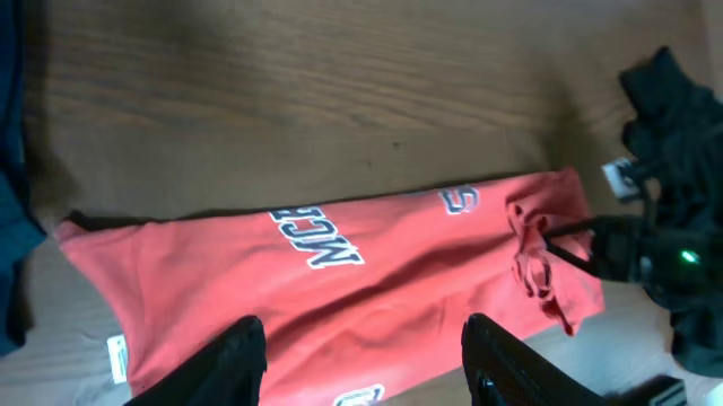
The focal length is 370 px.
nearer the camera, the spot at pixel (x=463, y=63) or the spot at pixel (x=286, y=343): the spot at pixel (x=286, y=343)
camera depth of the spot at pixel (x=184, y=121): 11.5 in
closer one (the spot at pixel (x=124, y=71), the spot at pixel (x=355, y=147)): the spot at pixel (x=124, y=71)
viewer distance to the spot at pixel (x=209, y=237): 11.1 in
